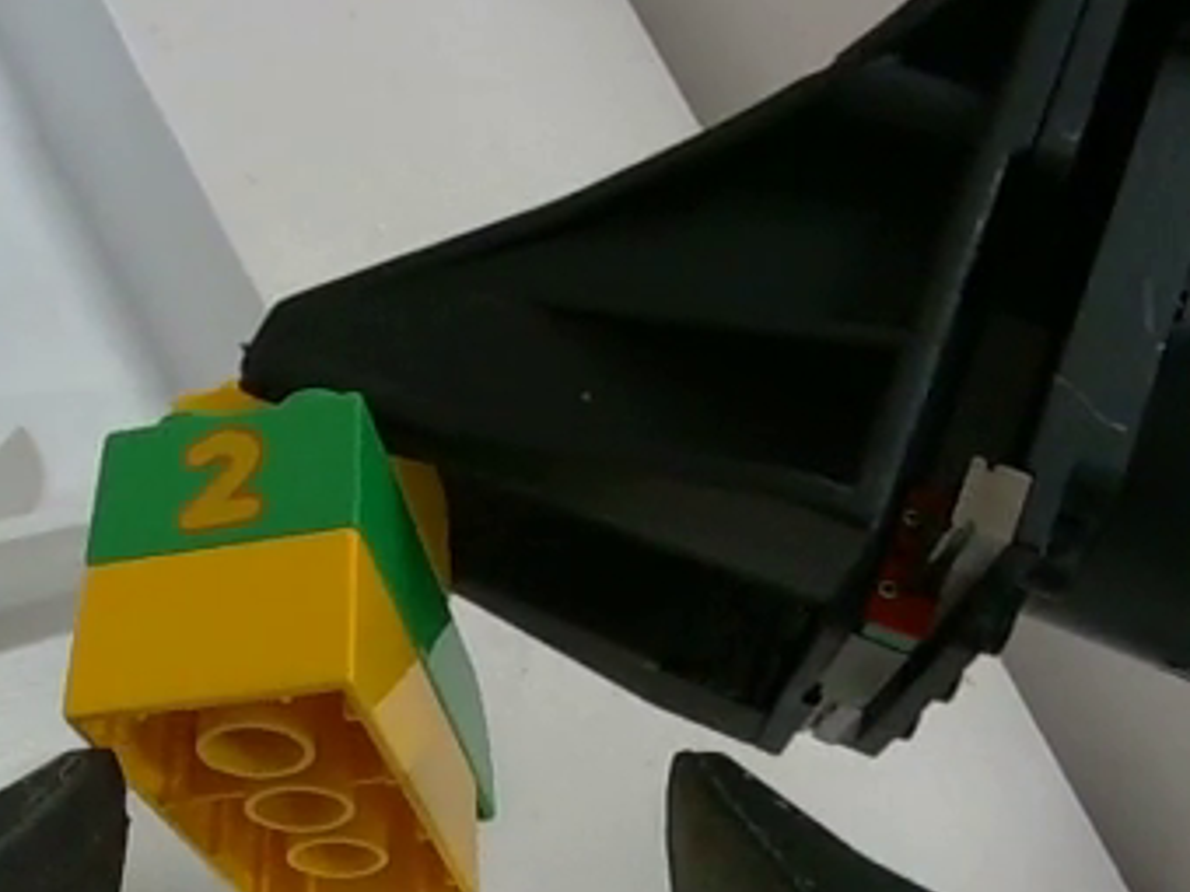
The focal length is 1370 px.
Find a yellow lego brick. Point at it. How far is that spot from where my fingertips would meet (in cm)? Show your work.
Where the fingertips would meet: pixel (411, 780), depth ≈ 14.9 cm
Yellow lego brick: pixel (253, 683), depth ≈ 13.1 cm
Forward = object depth − fingertip depth = 13.1 − 14.9 = -1.8 cm
Right of the fingertips ≈ -1.4 cm
Down from the fingertips ≈ -1.1 cm
Straight-line distance = √(forward² + right² + down²) = √((-1.8)² + (-1.4)² + (-1.1)²) = 2.5 cm
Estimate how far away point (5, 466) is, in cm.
28.9
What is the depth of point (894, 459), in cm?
14.6
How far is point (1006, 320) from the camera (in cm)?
16.6
